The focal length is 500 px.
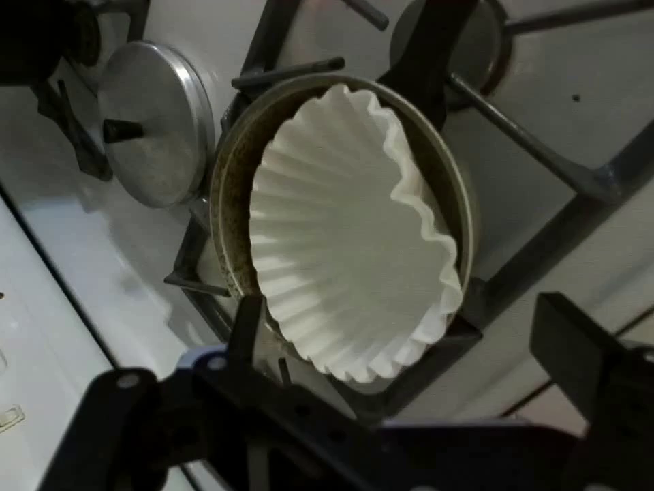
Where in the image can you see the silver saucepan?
[230, 205]

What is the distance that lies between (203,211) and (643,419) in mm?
425

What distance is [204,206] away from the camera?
47.0 centimetres

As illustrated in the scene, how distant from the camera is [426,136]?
0.221 metres

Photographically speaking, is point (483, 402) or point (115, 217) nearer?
point (483, 402)

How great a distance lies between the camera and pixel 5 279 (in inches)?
18.37

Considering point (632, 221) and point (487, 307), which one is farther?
point (487, 307)

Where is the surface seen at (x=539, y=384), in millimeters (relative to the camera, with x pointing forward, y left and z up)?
(307, -128, -84)

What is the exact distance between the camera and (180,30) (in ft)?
1.464

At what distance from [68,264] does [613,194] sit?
51.9 centimetres

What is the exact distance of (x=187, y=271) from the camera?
52.3 cm

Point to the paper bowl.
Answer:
(360, 239)

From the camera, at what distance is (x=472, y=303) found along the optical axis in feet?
1.016

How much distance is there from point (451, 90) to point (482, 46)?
0.027 meters

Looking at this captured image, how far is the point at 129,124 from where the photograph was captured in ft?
1.505

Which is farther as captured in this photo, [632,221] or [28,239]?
[28,239]

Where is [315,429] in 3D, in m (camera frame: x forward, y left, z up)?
(0.086, 0.002, -0.032)

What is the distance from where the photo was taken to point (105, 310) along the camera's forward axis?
0.527m

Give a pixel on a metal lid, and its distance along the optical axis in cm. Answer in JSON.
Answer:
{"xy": [155, 129], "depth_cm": 46.2}

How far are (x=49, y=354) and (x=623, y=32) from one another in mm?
479
